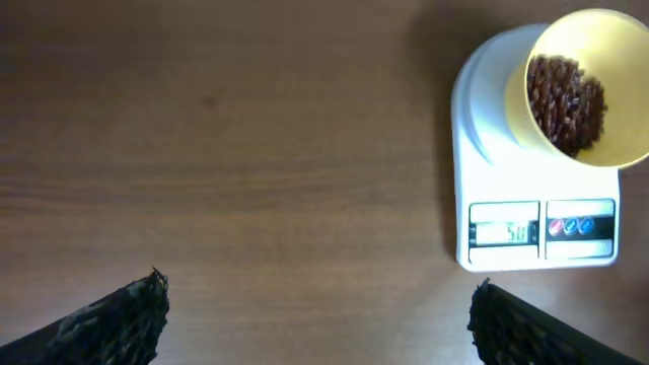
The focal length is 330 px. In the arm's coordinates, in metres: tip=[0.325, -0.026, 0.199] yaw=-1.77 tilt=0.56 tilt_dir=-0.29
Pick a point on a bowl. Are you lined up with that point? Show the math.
Bowl: at (624, 61)
Spot straight below the gripper: (310, 243)
Offset right in the picture ~ 0.249 m
Offset up in the picture ~ 0.151 m
Picture right, in the arm's axes = (cos(yaw), sin(yaw)) = (cos(-1.77), sin(-1.77)) = (-0.198, -0.980)
Picture up, in the arm's axes = (-sin(yaw), cos(yaw)) = (0.980, -0.198)
Move = offset right * picture right + offset up * picture up = 0.249 * (-0.198, -0.980) + 0.151 * (0.980, -0.198) = (0.099, -0.274) m
Goal = tip + move = (0.325, -0.026) + (0.099, -0.274) = (0.424, -0.300) m
Distance to move = sqrt(0.099**2 + (-0.274)**2) = 0.291 m
Lined up (within 0.02 m)? 0.291 >= 0.02, so no
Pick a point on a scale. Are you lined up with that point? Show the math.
Scale: at (487, 112)
Spot straight below the gripper: (310, 243)
Offset right in the picture ~ 0.150 m
Offset up in the picture ~ 0.116 m
Picture right, in the arm's axes = (cos(yaw), sin(yaw)) = (cos(-1.77), sin(-1.77)) = (-0.198, -0.980)
Picture up, in the arm's axes = (-sin(yaw), cos(yaw)) = (0.980, -0.198)
Move = offset right * picture right + offset up * picture up = 0.150 * (-0.198, -0.980) + 0.116 * (0.980, -0.198) = (0.084, -0.170) m
Goal = tip + move = (0.325, -0.026) + (0.084, -0.170) = (0.409, -0.196) m
Distance to move = sqrt(0.084**2 + (-0.170)**2) = 0.190 m
Lined up (within 0.02 m)? 0.190 >= 0.02, so no
